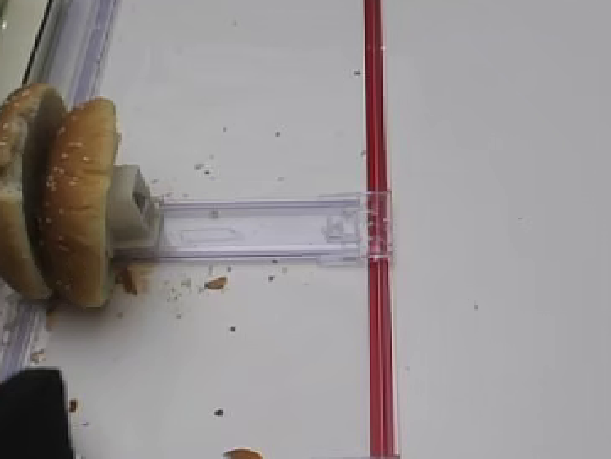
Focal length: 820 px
Input: The spot at [291, 417] and the spot at [149, 449]: distance (mm)?
Output: 58
Input: For the spot at [59, 152] and the spot at [166, 183], which is farther from the camera?
Output: spot at [166, 183]
Input: Compute the depth of the spot at [162, 237] in camera coordinates. I need it in mm.
Output: 396
Input: Please determine how far apart the spot at [573, 304] and the spot at [221, 125] are. I need it in mm.
Output: 201
